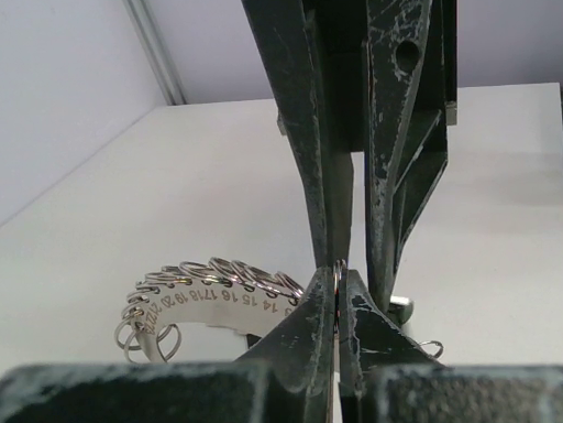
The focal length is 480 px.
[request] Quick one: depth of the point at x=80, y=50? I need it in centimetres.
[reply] 78.2 cm
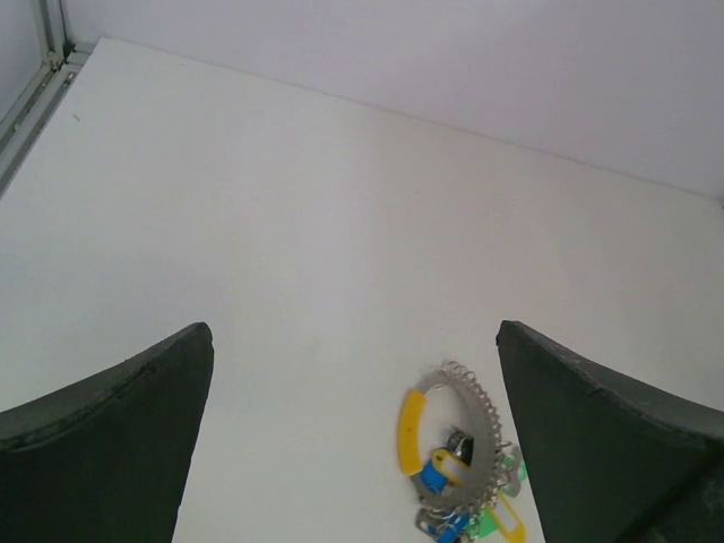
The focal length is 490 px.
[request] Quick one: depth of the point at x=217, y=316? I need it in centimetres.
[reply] 45.7 cm
